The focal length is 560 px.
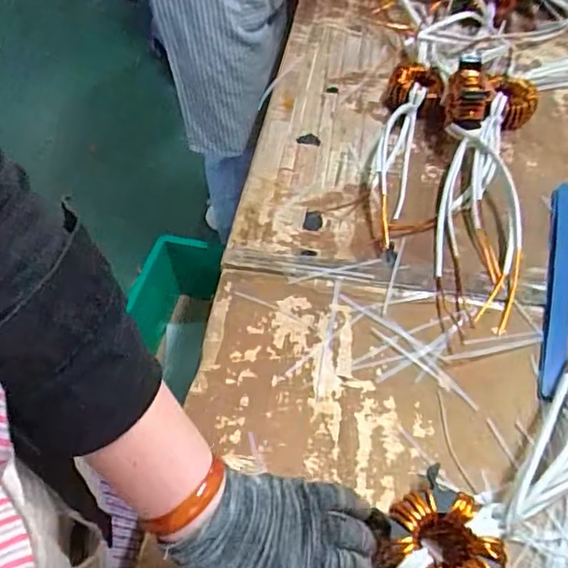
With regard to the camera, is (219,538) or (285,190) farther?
(285,190)

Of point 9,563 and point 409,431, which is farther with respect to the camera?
point 409,431

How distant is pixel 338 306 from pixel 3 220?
16.04 inches

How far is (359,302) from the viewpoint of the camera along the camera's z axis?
2.037 feet

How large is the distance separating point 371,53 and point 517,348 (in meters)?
0.578

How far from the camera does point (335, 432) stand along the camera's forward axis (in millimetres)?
531

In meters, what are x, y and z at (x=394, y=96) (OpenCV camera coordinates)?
(0.164, -0.277, 0.825)

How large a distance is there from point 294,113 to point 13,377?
2.162 feet

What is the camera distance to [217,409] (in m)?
0.550

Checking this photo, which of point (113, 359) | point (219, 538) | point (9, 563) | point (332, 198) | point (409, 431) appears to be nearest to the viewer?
point (9, 563)

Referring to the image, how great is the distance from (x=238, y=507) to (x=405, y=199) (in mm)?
469

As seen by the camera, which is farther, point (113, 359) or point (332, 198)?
point (332, 198)

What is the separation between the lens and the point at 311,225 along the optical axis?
27.34 inches

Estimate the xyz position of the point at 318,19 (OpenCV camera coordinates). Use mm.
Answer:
(63, -488, 1031)

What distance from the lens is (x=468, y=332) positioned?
1.932 ft

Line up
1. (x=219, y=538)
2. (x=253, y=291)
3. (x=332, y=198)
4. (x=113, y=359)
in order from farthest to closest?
1. (x=332, y=198)
2. (x=253, y=291)
3. (x=219, y=538)
4. (x=113, y=359)

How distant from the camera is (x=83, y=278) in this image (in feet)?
0.978

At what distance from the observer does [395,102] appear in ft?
2.705

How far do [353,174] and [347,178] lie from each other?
0.010 meters

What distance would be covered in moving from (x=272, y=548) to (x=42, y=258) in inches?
8.78

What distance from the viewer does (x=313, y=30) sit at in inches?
38.78

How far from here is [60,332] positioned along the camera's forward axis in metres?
0.287

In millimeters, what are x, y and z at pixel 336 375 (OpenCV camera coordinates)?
(54, 93, 569)
